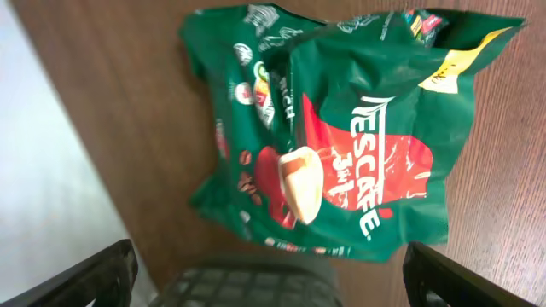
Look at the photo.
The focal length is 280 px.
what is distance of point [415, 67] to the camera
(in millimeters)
~145 mm.

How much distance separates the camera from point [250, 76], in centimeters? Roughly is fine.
~17 cm.

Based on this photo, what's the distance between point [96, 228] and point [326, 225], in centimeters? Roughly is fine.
~34 cm.

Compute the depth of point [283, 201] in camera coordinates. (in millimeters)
~199 mm.

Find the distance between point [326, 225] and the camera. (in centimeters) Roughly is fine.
~20 cm.

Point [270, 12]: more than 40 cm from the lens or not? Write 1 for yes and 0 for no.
0

